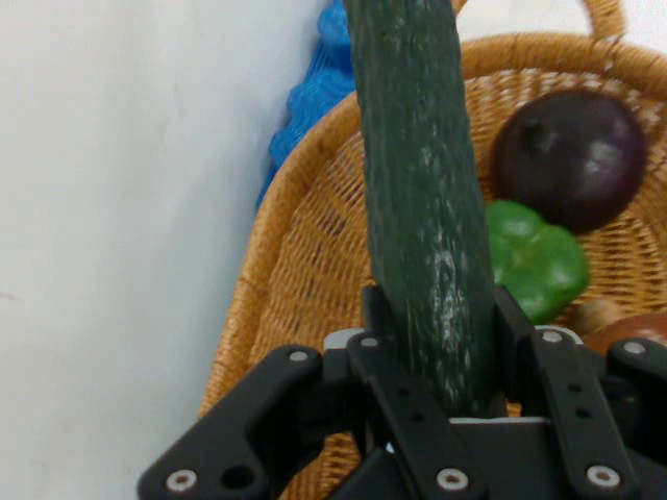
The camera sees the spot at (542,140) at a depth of 12.7 inches.
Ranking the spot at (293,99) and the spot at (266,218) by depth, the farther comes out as the spot at (293,99).
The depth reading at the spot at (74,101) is 14.4 inches.
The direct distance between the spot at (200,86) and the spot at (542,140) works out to 10.2 inches.
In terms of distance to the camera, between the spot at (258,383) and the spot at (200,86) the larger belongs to the spot at (200,86).
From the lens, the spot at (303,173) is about 14.4 inches away.
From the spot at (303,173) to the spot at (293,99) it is 8.9 inches.
